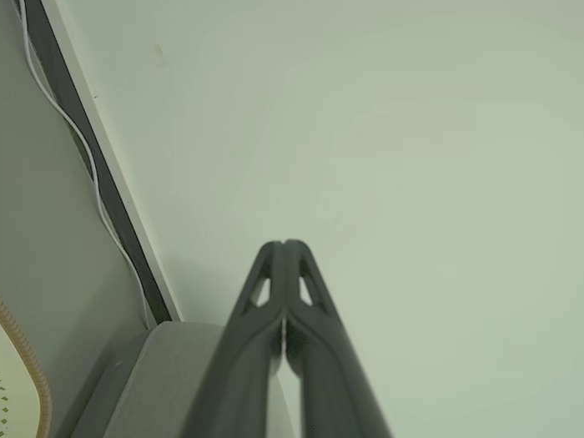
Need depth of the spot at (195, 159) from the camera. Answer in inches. It's about 23.9 inches away.
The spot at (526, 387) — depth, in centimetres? The spot at (526, 387) sits about 70.1 centimetres away.
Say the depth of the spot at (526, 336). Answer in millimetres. Around 653 millimetres.
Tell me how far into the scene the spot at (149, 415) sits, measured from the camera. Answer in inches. 21.3 inches or so.
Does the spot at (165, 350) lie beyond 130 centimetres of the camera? No
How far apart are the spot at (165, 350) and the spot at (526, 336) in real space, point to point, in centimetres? Close to 57.2 centimetres.
